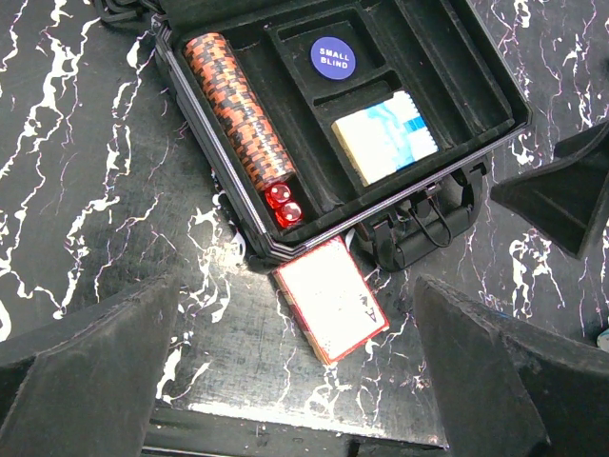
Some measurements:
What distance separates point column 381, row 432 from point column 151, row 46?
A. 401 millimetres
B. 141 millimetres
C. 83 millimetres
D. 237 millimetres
A. 401 millimetres
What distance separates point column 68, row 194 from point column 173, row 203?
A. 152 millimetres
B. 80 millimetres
B. 80 millimetres
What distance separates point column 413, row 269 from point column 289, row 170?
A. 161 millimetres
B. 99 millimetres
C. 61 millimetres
A. 161 millimetres
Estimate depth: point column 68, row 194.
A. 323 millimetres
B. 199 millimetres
A. 323 millimetres
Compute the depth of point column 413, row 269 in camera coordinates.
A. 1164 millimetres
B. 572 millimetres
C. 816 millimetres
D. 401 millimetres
D. 401 millimetres
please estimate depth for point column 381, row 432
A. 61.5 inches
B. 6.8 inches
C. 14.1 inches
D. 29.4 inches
C. 14.1 inches
